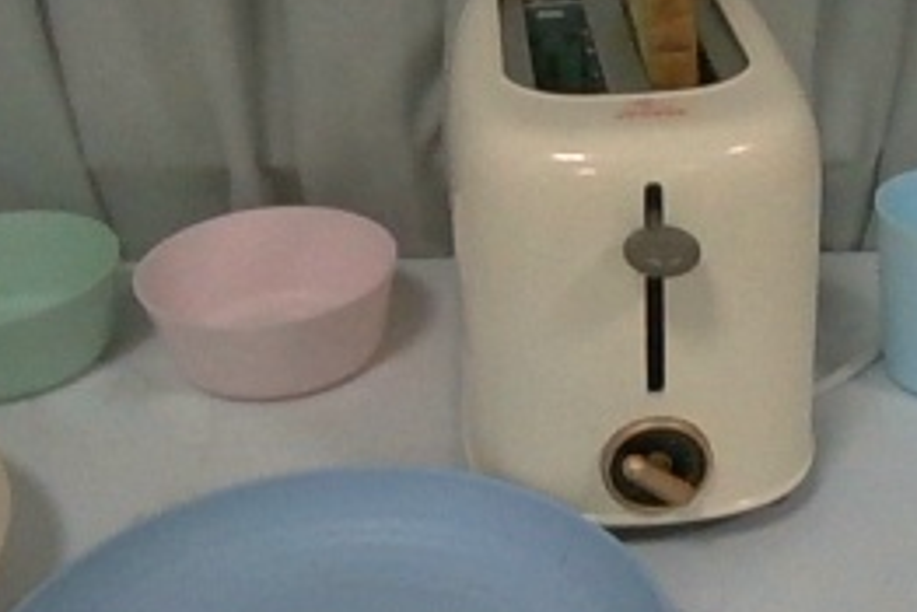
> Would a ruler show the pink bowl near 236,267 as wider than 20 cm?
no
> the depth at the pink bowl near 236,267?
Roughly 677 mm.
